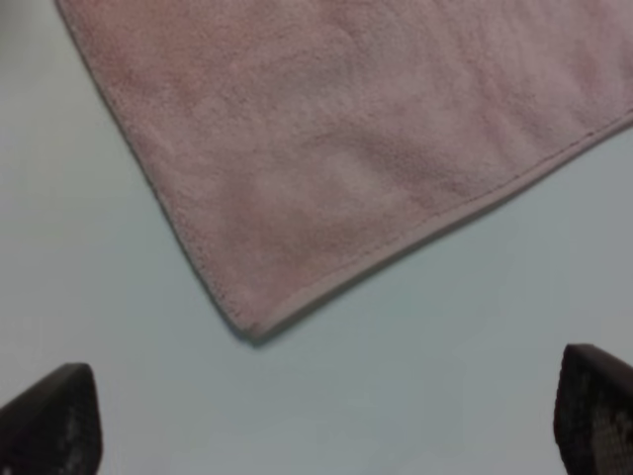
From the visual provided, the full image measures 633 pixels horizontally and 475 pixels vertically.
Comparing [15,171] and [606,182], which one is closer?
[15,171]

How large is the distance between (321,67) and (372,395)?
6.06 inches

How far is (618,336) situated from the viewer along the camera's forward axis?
326 millimetres

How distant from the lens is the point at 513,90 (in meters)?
0.291

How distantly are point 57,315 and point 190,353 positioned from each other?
0.057 metres

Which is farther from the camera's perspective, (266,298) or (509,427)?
(509,427)

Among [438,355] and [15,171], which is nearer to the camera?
[15,171]

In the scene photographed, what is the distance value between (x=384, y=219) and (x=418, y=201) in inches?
0.76

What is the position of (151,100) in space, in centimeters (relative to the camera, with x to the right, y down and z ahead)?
(-6.9, -5.7, 25.2)

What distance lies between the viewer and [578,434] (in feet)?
0.349

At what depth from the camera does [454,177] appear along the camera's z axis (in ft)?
0.930

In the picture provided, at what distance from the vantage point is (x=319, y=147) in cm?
26.7

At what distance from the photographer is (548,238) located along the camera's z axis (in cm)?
31.0

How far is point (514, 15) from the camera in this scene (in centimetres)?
28.9

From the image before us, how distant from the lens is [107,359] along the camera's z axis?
25.7 cm

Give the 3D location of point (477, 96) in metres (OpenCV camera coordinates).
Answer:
(0.075, -0.067, 0.285)

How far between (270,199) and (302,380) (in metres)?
0.086

